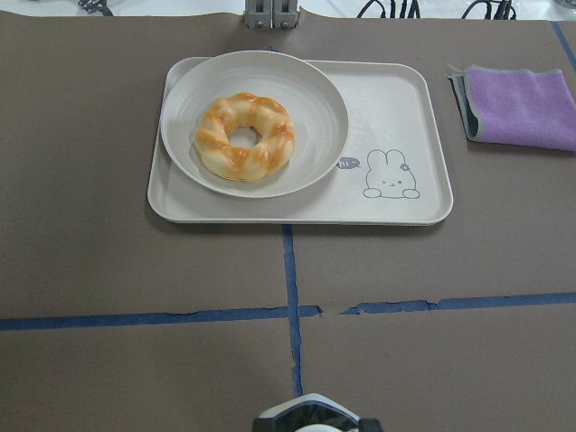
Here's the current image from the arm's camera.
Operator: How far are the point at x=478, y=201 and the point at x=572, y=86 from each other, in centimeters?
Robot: 24 centimeters
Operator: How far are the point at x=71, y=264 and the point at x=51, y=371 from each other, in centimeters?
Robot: 9 centimeters
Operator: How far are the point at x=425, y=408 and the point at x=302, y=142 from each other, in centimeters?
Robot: 28 centimeters
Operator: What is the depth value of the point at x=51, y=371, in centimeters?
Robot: 34 centimeters
